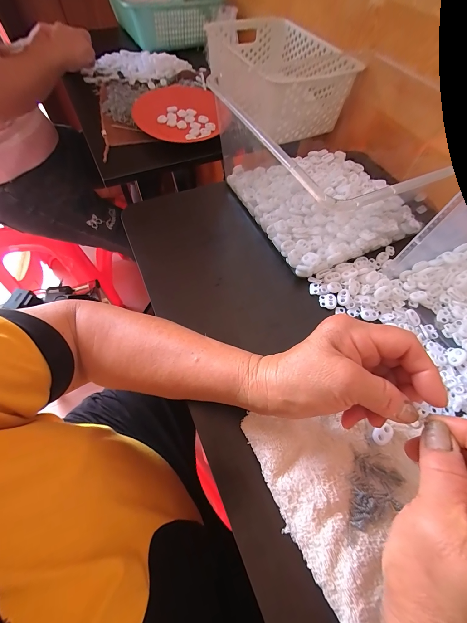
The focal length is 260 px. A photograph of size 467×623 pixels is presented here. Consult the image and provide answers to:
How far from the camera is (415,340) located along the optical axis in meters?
0.18

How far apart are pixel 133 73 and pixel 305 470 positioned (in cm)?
94.4

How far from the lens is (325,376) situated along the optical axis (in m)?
0.18

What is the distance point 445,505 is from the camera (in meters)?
0.14

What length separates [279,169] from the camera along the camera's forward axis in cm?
45.2

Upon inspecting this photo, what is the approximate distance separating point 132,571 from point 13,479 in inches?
4.40

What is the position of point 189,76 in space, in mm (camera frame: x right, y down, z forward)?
(-111, -596, 657)

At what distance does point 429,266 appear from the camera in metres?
0.35

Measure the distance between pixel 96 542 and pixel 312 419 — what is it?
0.20 m

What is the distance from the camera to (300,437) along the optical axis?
0.812 ft

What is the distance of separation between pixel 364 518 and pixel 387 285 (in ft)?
0.85

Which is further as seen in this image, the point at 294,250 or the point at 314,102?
the point at 314,102

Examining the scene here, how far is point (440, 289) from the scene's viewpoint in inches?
13.47

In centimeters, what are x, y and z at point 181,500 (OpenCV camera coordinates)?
(-6.2, 22.5, 30.9)

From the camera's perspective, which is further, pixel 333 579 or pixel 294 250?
pixel 294 250

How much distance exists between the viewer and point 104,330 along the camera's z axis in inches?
10.10

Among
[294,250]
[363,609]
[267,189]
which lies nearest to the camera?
[363,609]

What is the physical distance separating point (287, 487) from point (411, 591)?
4.03 inches

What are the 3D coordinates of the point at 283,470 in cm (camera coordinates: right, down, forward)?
(4.5, 14.3, 23.3)

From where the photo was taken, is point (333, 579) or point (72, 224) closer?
point (333, 579)

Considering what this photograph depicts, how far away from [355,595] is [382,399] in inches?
5.92

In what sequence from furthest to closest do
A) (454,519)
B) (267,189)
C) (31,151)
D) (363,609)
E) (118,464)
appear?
(31,151) → (267,189) → (118,464) → (363,609) → (454,519)

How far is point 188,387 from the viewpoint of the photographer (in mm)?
233
